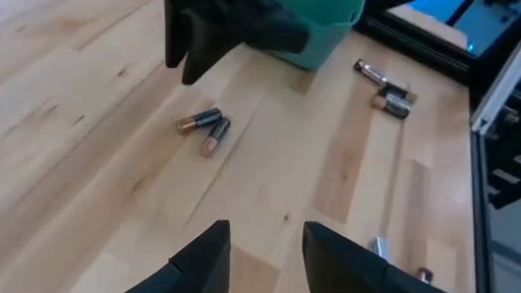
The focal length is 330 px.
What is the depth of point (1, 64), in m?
0.323
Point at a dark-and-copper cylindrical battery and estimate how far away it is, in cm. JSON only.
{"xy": [219, 131], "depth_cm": 33.1}
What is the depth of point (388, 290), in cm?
6.3
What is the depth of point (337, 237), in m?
0.091
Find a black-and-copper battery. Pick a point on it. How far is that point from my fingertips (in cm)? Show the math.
Where the fingertips would meet: at (267, 240), depth ~ 11.0 cm
Black-and-copper battery: at (389, 103), depth ~ 43.5 cm
Ahead = object depth - fingertip depth = 43.5 - 11.0 = 32.5 cm
Right of the fingertips ~ 19.1 cm
Down from the fingertips ~ -12.5 cm
Straight-line distance = sqrt(ahead**2 + right**2 + down**2) = sqrt(32.5**2 + 19.1**2 + (-12.5)**2) = 39.7 cm
